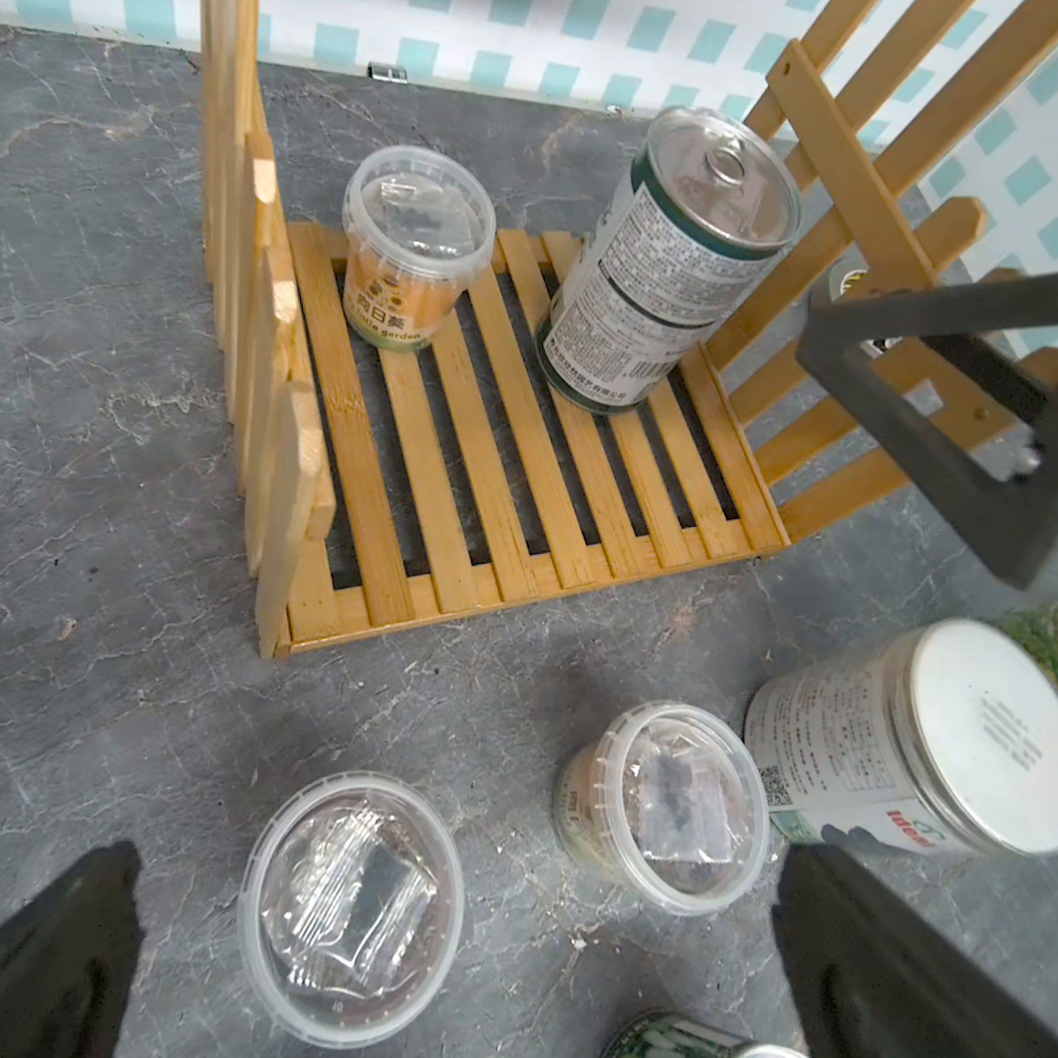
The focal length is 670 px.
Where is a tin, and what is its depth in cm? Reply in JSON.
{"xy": [703, 212], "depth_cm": 26.7}
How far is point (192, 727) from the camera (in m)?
0.264
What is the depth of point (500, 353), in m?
0.365
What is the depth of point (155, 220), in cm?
35.3
